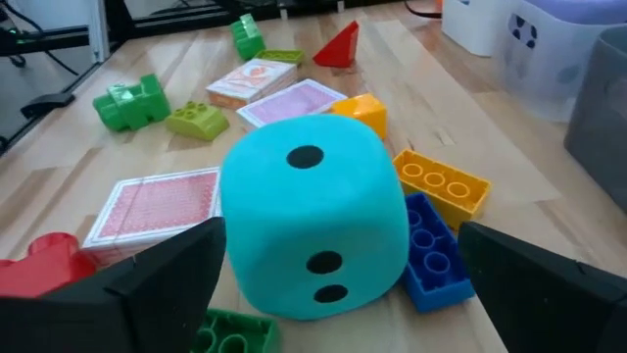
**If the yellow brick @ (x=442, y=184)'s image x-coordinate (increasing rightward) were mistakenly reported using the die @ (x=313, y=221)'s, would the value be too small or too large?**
too small

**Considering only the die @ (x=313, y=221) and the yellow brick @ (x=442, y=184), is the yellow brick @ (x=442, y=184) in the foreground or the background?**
the background

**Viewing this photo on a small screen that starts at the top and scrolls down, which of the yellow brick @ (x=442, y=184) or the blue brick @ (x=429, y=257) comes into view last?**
the blue brick

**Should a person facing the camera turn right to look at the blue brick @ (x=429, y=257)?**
no

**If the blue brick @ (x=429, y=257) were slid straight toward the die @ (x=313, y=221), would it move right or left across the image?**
left

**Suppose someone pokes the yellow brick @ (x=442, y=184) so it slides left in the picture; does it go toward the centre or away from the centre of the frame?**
toward the centre

